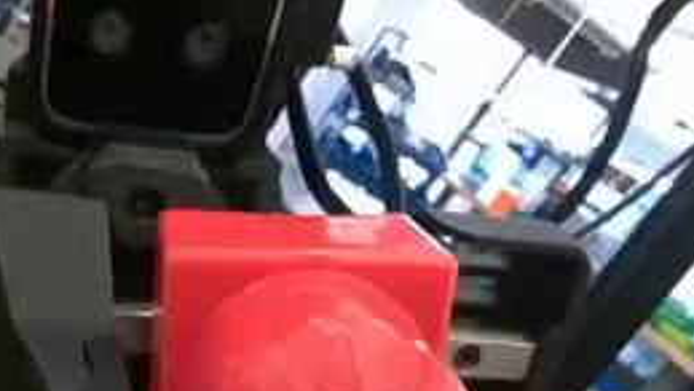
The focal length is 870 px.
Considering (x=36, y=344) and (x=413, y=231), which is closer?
(x=413, y=231)

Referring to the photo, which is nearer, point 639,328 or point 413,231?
point 413,231

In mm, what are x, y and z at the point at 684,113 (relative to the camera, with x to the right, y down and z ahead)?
(1582, -376, 4659)

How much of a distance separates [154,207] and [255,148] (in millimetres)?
30

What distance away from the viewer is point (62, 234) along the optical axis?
144 millimetres

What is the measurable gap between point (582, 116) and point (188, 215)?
16.257 feet

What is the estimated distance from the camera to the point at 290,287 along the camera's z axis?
90mm

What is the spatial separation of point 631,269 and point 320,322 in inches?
21.60

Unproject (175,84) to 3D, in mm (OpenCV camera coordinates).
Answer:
(-37, -24, 184)

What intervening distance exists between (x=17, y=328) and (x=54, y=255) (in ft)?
0.051

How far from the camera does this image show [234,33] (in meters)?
0.181

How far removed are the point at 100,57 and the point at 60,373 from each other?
0.078 m

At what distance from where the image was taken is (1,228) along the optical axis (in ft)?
0.457

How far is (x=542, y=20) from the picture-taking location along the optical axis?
484.5 cm

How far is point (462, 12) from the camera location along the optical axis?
4.924m

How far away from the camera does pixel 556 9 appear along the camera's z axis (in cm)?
482.1

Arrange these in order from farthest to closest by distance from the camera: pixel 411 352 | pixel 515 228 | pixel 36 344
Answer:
pixel 515 228
pixel 36 344
pixel 411 352

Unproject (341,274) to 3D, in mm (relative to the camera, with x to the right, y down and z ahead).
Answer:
(-1, 8, 93)

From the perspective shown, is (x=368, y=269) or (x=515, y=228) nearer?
(x=368, y=269)

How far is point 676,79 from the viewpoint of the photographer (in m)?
4.685

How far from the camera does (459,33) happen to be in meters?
4.949

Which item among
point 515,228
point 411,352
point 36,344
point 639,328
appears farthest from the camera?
point 639,328
